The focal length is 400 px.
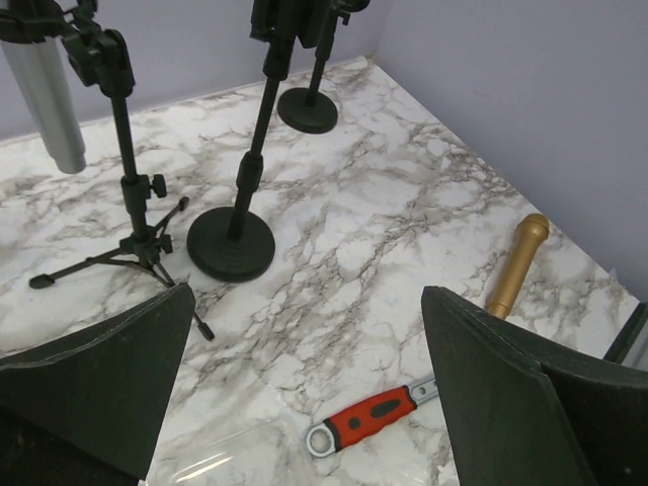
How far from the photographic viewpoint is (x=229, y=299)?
18.62 inches

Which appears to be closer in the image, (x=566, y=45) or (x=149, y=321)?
(x=149, y=321)

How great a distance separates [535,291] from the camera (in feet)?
2.015

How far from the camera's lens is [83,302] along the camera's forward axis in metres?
0.426

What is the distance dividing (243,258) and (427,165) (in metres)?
0.400

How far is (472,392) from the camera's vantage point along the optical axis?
10.2 centimetres

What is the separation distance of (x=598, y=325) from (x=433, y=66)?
57.2 cm

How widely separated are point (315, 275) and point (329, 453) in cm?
21.2

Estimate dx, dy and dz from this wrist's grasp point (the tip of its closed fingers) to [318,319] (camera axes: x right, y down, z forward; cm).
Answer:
(-0.4, 6.9, 34.0)

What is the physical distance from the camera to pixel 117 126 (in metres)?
0.289

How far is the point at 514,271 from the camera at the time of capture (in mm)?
585

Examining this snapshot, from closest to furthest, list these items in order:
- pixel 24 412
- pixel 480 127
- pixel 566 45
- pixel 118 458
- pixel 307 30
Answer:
1. pixel 24 412
2. pixel 118 458
3. pixel 307 30
4. pixel 566 45
5. pixel 480 127

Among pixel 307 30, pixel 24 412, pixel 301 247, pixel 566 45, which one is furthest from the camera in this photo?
pixel 566 45

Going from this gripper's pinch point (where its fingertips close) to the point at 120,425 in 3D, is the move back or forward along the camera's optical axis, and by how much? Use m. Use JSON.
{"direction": "back", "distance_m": 0.053}

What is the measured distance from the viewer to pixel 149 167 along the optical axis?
21.64 inches

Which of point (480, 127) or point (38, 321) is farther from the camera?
point (480, 127)

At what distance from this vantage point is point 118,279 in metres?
0.450

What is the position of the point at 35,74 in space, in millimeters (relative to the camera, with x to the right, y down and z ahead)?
(-212, -126, 286)

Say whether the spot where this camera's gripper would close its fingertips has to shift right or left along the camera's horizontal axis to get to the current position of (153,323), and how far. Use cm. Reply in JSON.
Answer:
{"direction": "left", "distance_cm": 4.4}

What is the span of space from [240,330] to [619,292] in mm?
632

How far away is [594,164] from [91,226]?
2.548 ft

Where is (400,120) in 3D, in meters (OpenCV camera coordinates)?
(0.144, -0.247, 0.771)

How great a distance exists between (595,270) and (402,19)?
61.6cm

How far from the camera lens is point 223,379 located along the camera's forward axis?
0.421 meters

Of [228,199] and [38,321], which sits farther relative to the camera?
[228,199]

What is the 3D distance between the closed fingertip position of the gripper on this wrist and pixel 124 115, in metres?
0.225

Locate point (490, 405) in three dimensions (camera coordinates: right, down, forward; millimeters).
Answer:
(38, 37, 91)
